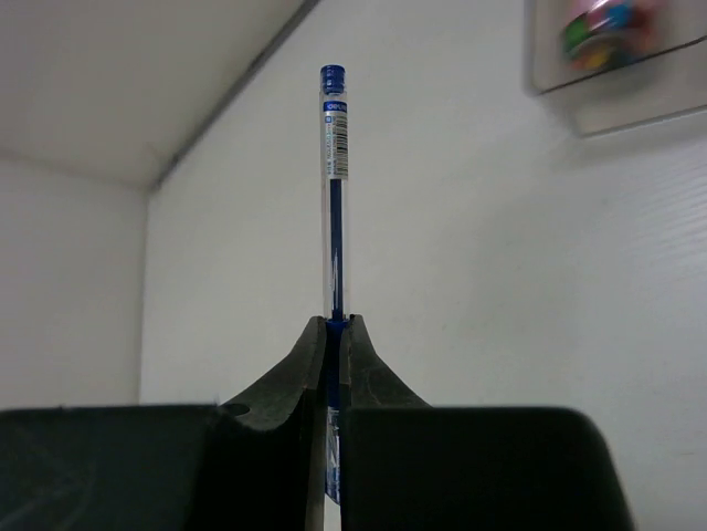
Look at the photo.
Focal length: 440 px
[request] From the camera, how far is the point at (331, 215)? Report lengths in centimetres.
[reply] ~13 cm
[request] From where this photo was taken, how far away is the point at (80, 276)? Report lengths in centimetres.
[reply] ~73 cm
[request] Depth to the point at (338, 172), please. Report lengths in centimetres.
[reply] ~13 cm
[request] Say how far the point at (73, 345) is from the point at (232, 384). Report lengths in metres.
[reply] ~0.37 m
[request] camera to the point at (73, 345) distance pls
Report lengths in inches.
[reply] ~27 in
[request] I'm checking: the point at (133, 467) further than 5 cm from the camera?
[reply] Nope
